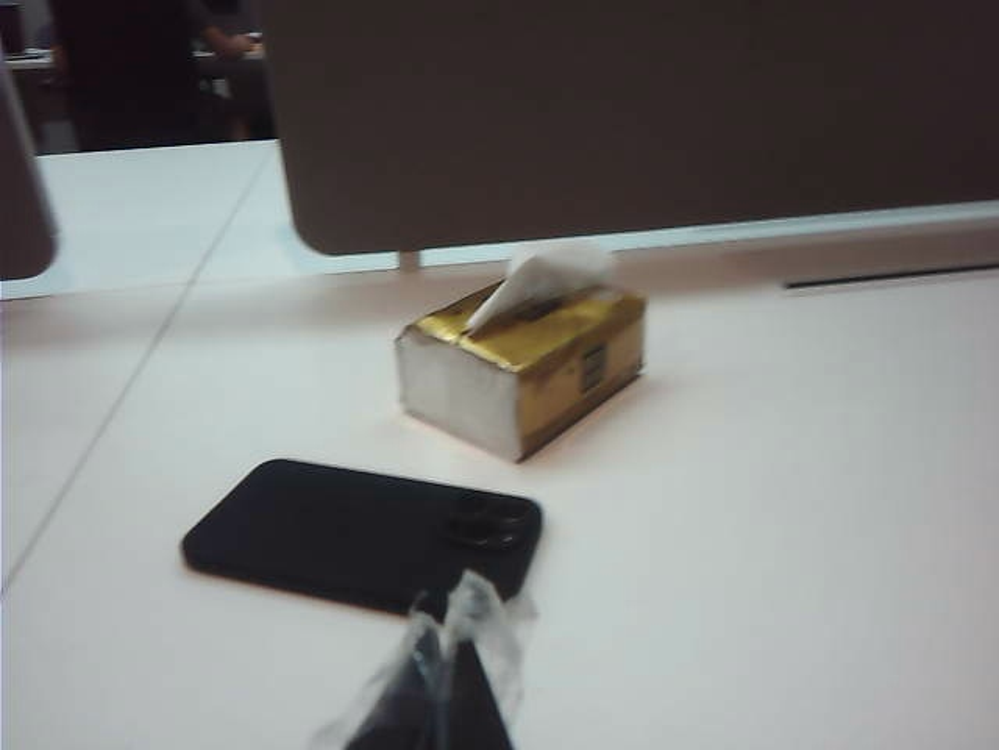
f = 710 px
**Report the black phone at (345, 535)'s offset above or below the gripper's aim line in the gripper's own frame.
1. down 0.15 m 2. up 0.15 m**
1

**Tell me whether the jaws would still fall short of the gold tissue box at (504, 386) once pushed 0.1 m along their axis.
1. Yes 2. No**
1

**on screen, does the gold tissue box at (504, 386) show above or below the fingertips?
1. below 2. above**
2

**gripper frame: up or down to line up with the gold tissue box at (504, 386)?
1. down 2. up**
1

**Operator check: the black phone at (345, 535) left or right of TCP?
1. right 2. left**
2

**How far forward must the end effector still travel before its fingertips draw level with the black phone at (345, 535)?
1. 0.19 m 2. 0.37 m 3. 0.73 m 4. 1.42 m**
1

